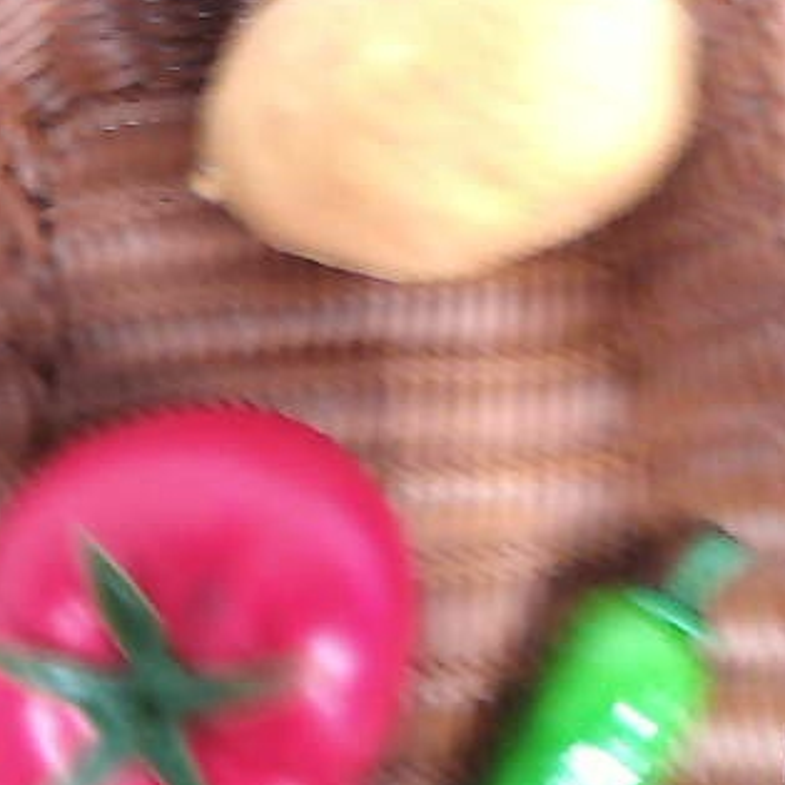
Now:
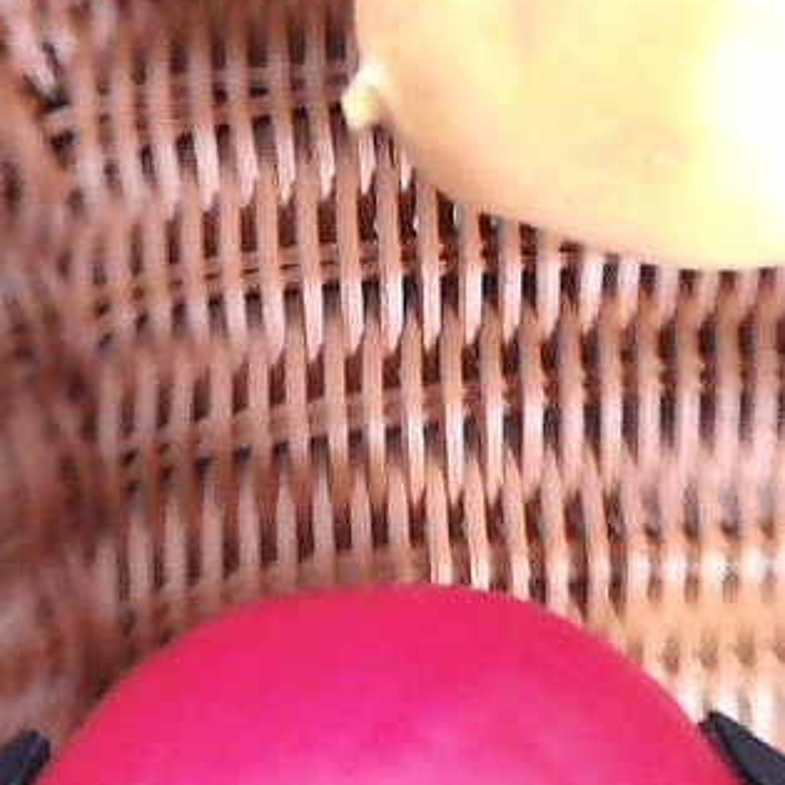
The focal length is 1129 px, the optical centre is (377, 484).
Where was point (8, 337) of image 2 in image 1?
[8, 333]
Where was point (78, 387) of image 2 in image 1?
[48, 372]
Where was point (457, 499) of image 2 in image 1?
hidden
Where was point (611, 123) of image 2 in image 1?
[322, 184]
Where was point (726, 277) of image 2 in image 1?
[446, 311]
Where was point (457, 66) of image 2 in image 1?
[248, 159]
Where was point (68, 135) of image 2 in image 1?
[51, 222]
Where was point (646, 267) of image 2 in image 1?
[398, 304]
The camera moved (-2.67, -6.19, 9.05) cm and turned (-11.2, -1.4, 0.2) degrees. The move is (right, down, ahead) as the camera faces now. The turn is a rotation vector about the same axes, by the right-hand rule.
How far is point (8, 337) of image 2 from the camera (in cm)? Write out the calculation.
In image 1: (8, 333)
Lens distortion: small
Corrected for the turn = (8, 333) rotated by (11.2, 1.4, -0.2) degrees = (21, 103)
Parallax in y = 103 - 337 = -234 px
Pixels from centre = 103 - 484 = -381 px
Depth = (focal length × move down - pixels from centre × move ahead) / parallax = (1129 × (-6.19) - (-381) × 9.05) / (-234) = (-6988.51 - (-3448.05)) / (-234) = -3540.46 / (-234) = 15.1 cm
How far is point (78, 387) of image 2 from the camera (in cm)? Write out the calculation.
In image 1: (48, 372)
Lens distortion: small
Corrected for the turn = (48, 372) rotated by (11.2, 1.4, -0.2) degrees = (65, 145)
Parallax in y = 145 - 387 = -242 px
Pixels from centre = 145 - 484 = -339 px
Depth = (focal length × move down - pixels from centre × move ahead) / parallax = (1129 × (-6.19) - (-339) × 9.05) / (-242) = (-6988.51 - (-3067.95)) / (-242) = -3920.56 / (-242) = 16.2 cm
